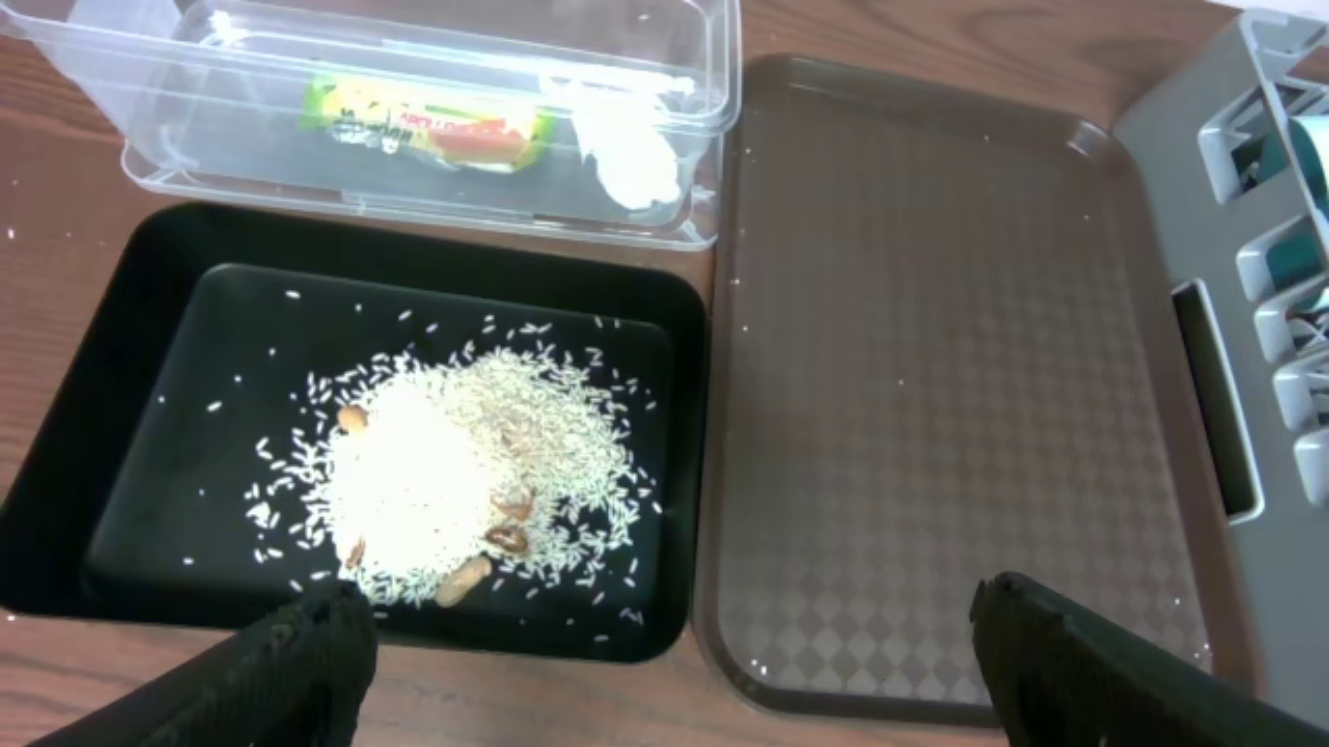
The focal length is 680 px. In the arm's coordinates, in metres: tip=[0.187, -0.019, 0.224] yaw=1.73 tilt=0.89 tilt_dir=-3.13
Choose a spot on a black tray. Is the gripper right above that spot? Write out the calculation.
Black tray: at (140, 474)
Where the gripper would land: (571, 651)
Offset right in the image ≈ -0.199 m
Offset up in the image ≈ 0.071 m
Image right, in the arm's axes = (cos(yaw), sin(yaw)) = (cos(1.73), sin(1.73)) = (-0.159, 0.987)
Image up, in the arm's axes = (-sin(yaw), cos(yaw)) = (-0.987, -0.159)
Move = offset right × image right + offset up × image up = -0.199 × (-0.159, 0.987) + 0.071 × (-0.987, -0.159) = (-0.038, -0.208) m
New position = tip + move = (0.187, -0.019) + (-0.038, -0.208) = (0.149, -0.227) m
Length of the move = √((-0.038)² + (-0.208)²) = 0.211 m
Lined up (within 0.02 m)? 0.211 ≥ 0.02, so no
